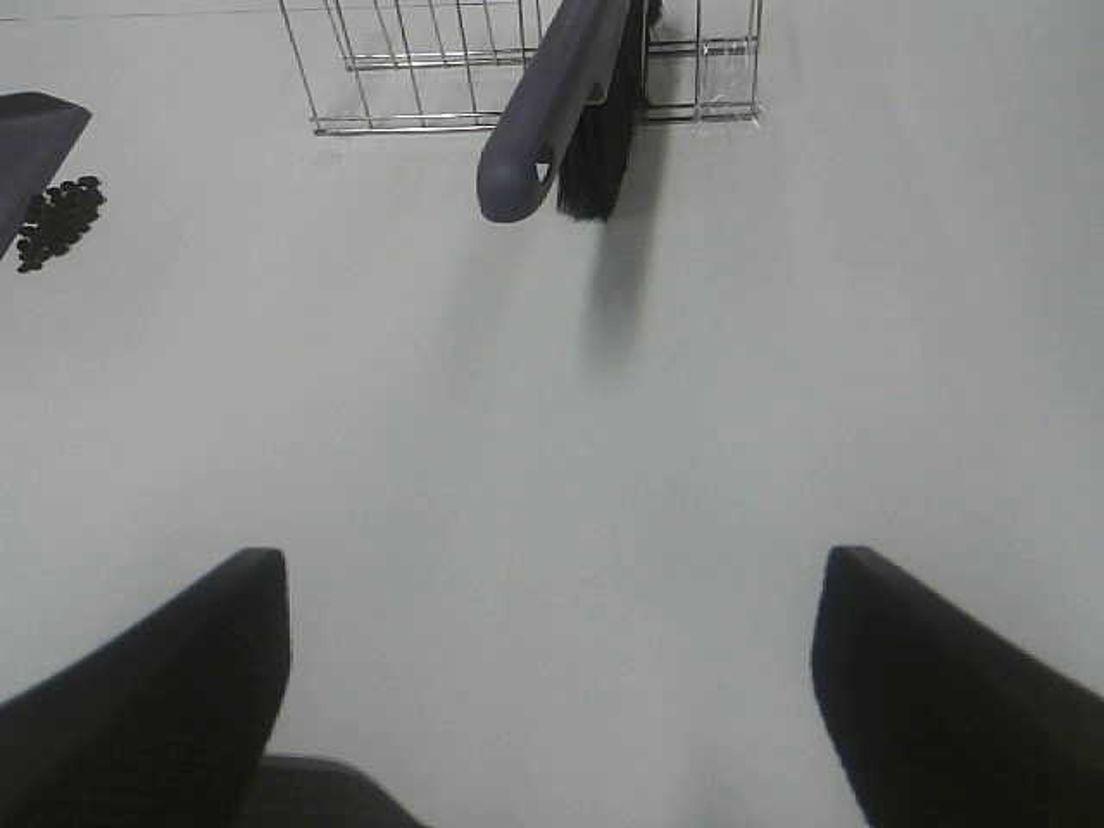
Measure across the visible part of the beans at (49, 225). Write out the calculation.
Physical span: about 7.6 cm
Endpoints: (17, 258), (97, 178)
Span in pixels = sqrt((97 - 17)^2 + (258 - 178)^2) = 113 px
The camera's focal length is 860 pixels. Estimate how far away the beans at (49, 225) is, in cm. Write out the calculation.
Depth = focal length * physical span / span in pixels = 860 * 7.6 / 113 = 57.8 cm
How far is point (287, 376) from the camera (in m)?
0.451
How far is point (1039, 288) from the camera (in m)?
0.449
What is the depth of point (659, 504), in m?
0.387
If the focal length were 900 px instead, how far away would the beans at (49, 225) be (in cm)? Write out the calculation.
Depth = focal length * physical span / span in pixels = 900 * 7.6 / 113 = 60.5 cm
